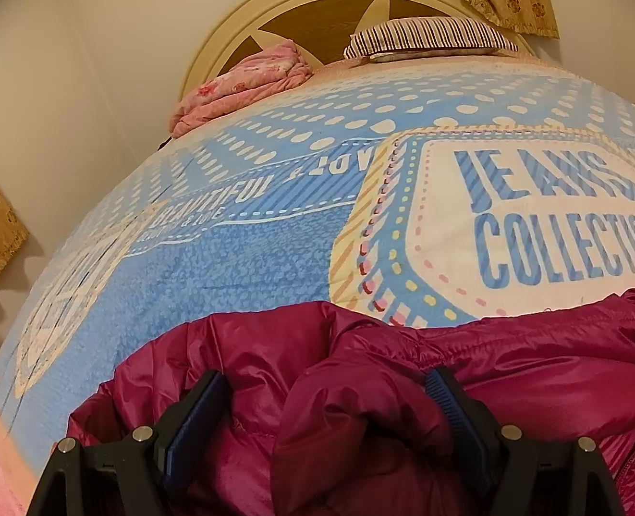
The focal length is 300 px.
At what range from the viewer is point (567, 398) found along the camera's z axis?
0.206ft

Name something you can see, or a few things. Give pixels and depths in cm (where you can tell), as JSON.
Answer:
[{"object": "striped pillow", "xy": [431, 33]}, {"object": "pink folded blanket", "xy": [244, 86], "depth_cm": 89.5}]

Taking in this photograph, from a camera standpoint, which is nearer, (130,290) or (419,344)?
(419,344)

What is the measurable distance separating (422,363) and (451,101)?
38.8 centimetres

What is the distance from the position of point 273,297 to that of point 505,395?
0.124 meters

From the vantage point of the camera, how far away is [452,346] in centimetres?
9.4

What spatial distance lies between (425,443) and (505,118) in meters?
0.349

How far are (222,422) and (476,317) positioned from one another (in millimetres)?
112

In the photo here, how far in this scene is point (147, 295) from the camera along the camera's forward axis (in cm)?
20.8

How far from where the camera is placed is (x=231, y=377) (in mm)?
98

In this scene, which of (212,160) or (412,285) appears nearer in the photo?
(412,285)

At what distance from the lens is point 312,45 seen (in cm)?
110.6

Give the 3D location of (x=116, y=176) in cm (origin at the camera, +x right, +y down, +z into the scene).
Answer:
(-129.3, -56.9, 155.0)

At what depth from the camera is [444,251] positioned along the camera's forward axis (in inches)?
5.79

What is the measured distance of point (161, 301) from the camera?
19.5cm

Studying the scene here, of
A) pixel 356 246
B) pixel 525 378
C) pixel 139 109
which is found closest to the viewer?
pixel 525 378

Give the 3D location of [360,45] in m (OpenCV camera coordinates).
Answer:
(0.145, -0.768, 0.855)

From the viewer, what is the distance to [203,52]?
1.160m
